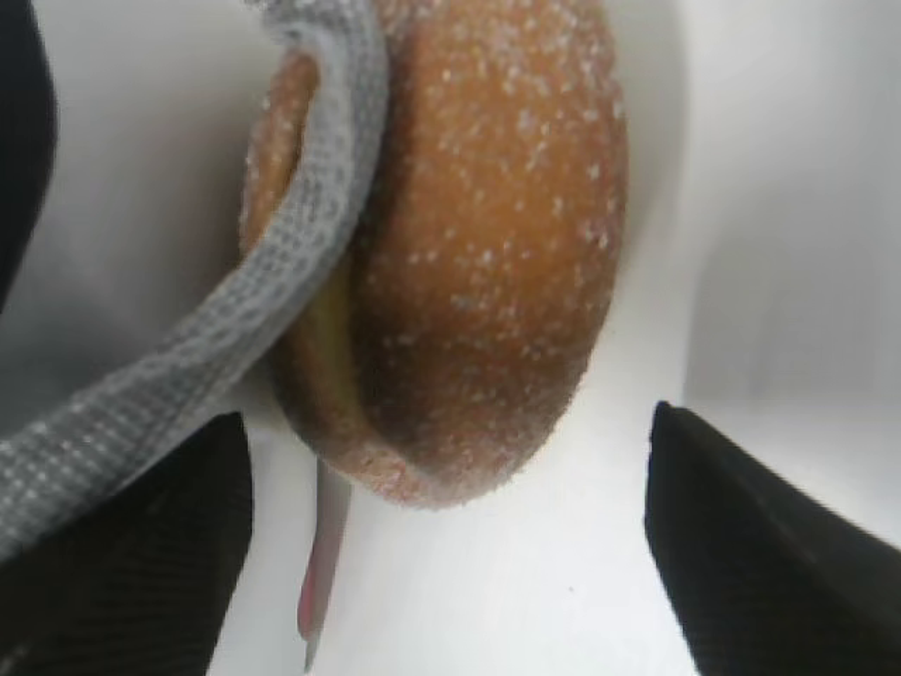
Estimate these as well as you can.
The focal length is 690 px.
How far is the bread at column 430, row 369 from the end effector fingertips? My estimate: 2.5 cm.
